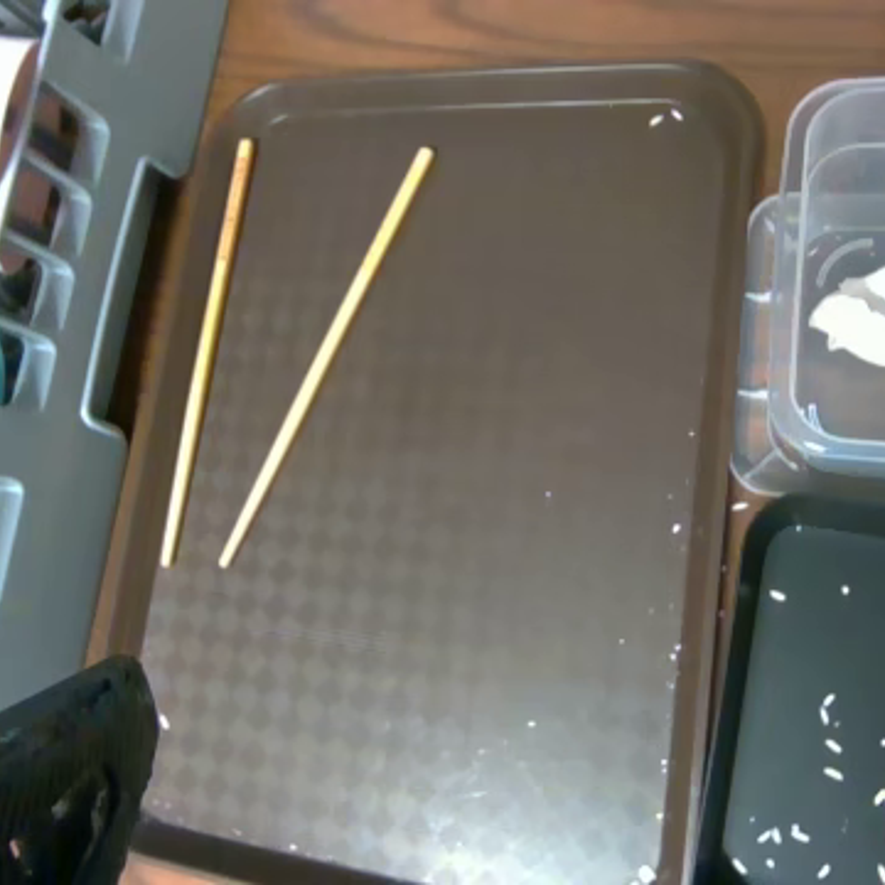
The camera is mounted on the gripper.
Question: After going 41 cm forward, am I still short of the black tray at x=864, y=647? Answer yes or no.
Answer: No

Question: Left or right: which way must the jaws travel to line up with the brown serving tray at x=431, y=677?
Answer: Left

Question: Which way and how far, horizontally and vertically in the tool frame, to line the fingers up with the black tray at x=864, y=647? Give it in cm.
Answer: Right: 13.4 cm, down: 14.4 cm

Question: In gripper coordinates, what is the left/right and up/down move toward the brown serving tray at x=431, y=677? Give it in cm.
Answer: Left: 5.0 cm, down: 18.3 cm

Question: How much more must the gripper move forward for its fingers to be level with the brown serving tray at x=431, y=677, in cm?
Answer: Around 21.9 cm

